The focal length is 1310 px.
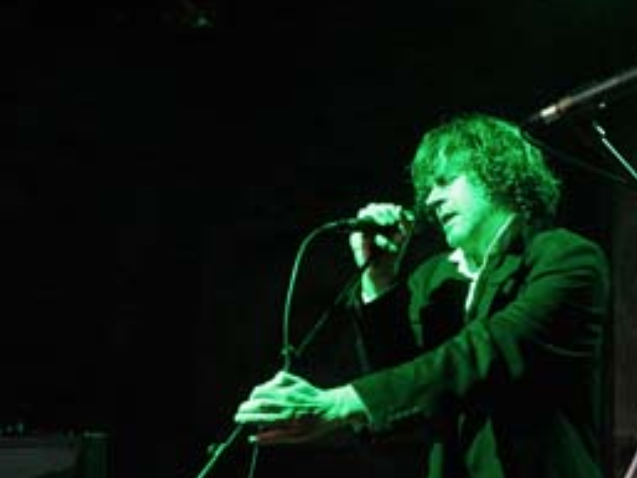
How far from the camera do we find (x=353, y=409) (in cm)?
297

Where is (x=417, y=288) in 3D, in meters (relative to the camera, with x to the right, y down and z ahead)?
(0.28, 0.14, 3.67)

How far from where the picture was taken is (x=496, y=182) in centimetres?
355

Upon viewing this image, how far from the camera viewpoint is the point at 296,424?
9.67ft

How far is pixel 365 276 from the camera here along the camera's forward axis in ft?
11.6

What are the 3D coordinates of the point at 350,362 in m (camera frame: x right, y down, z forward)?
(0.17, 0.65, 6.85)

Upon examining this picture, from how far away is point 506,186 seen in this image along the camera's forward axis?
11.6 feet

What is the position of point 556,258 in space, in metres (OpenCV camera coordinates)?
(0.60, 0.05, 3.30)

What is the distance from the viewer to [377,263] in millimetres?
3534

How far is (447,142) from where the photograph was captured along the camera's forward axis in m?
3.62

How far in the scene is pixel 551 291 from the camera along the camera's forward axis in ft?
10.5

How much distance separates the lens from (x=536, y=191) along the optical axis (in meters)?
3.60
